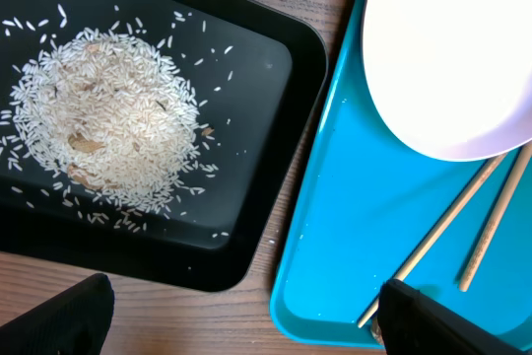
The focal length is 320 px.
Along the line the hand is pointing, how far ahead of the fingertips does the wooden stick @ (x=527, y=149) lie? About 0.169 m along the axis.
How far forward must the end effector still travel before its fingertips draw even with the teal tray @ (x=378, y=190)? 0.157 m from the fingertips.
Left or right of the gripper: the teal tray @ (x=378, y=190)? Right, as far as I can tell.
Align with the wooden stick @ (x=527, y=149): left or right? Should be right.
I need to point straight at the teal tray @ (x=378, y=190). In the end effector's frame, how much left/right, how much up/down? Shift 0.107 m to the right and 0.051 m down.
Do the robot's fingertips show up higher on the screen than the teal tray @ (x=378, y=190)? No.
